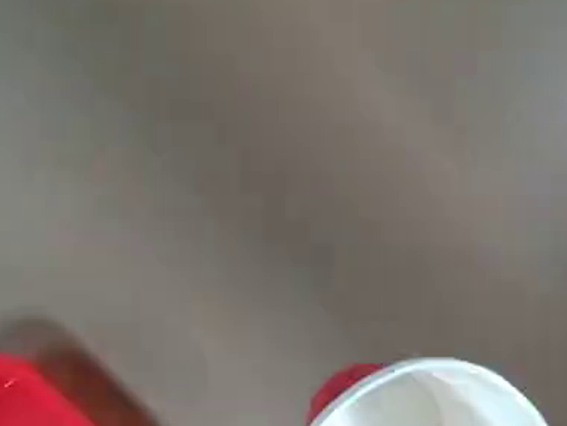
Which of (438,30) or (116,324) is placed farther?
(116,324)

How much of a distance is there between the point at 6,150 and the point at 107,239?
9.0 cm

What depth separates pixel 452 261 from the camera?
39.5 centimetres

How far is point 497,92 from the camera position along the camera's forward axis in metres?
0.388

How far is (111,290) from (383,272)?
19.2 cm

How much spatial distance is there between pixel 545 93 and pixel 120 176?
29.4 cm

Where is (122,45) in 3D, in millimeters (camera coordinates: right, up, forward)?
(-106, 110, 410)

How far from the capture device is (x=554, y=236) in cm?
38.8

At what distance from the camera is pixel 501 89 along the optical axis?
387 millimetres

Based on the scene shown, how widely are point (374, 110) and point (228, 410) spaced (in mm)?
236

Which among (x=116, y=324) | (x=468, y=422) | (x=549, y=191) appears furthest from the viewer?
(x=116, y=324)

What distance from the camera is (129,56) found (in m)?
0.410

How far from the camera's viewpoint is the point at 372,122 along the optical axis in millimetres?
396

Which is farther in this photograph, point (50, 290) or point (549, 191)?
point (50, 290)

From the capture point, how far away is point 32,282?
42.4 cm

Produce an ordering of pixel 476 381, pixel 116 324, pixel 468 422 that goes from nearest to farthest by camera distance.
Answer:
1. pixel 476 381
2. pixel 468 422
3. pixel 116 324

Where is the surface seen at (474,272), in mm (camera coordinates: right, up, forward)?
(134, -41, 394)

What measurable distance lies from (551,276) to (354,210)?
0.478 feet

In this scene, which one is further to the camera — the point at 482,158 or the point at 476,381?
the point at 482,158

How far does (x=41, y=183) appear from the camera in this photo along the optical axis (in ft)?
1.376

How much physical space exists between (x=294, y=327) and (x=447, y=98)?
0.190 m

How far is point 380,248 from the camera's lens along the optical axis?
40.0 centimetres

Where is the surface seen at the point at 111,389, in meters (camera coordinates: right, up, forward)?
(-0.124, -0.128, 0.423)
